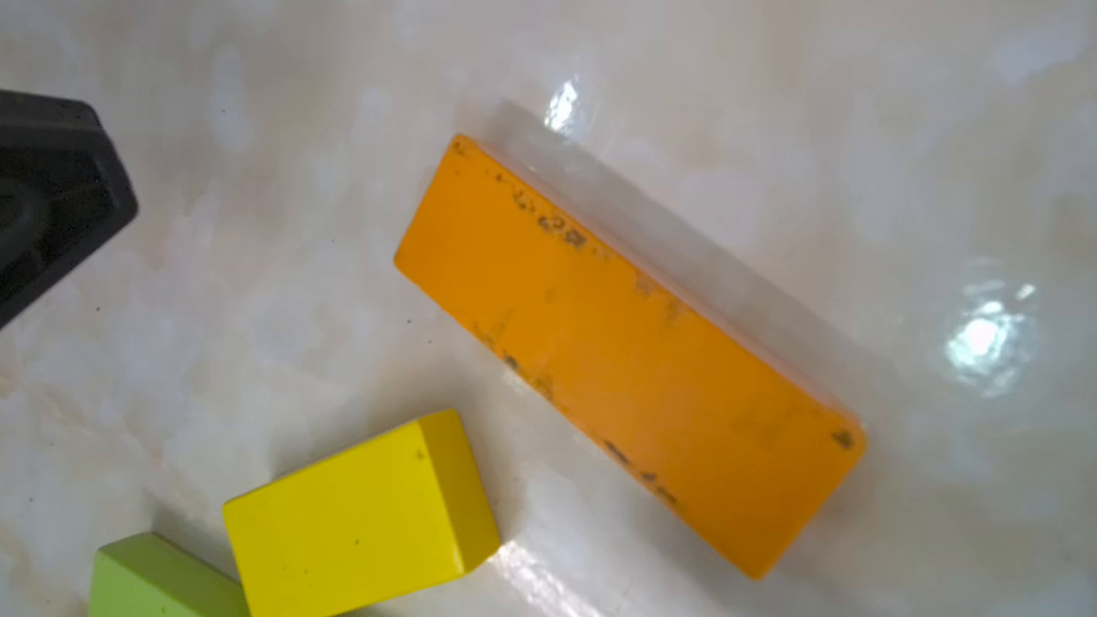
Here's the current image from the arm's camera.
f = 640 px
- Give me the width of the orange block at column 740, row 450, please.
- 2.8 centimeters
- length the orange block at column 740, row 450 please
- 8.8 centimeters
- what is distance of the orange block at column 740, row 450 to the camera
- 10.4 centimeters
